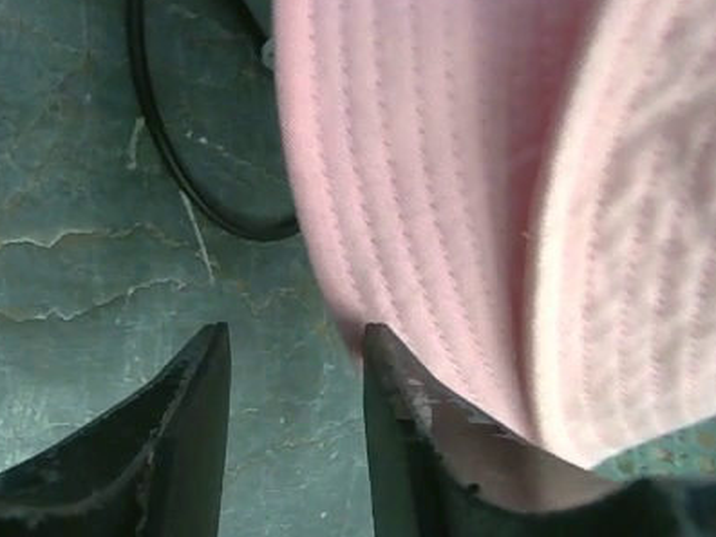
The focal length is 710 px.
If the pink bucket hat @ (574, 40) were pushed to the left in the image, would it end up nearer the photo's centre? yes
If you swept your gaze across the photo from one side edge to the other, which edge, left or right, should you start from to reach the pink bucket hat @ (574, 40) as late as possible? left
